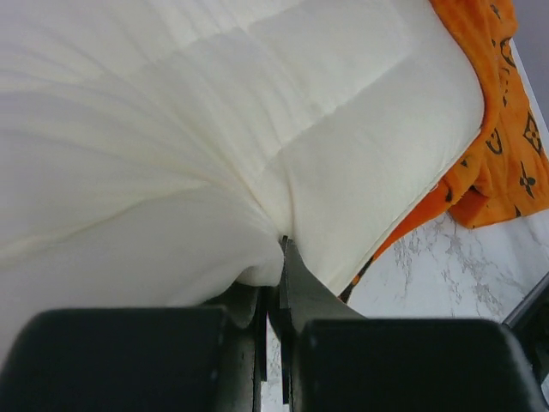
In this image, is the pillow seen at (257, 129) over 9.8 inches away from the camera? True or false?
false
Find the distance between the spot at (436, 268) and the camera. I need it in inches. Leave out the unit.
14
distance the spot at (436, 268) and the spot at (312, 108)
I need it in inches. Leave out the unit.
11
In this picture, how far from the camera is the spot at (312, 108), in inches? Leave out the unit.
7
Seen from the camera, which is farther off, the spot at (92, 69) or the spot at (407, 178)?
spot at (407, 178)
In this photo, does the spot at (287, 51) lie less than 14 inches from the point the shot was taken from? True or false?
true
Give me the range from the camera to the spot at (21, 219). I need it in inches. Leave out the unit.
4
